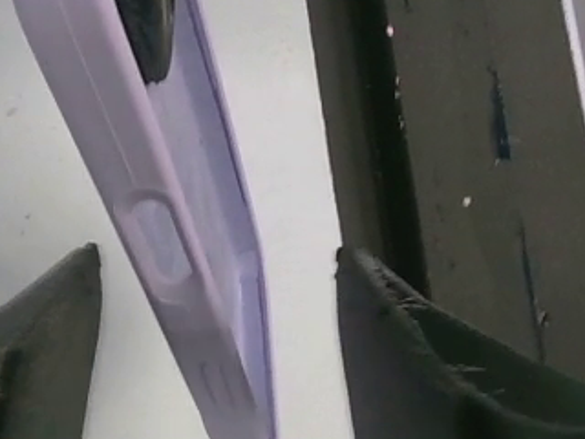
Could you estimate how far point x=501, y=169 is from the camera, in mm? approx. 363 mm
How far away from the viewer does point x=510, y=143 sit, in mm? approx. 368 mm
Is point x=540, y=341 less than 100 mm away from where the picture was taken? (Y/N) N
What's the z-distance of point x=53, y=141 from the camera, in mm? approx. 261 mm
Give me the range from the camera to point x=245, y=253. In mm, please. approx. 184 mm
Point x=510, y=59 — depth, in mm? approx. 374 mm
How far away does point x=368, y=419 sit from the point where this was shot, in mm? approx. 118 mm
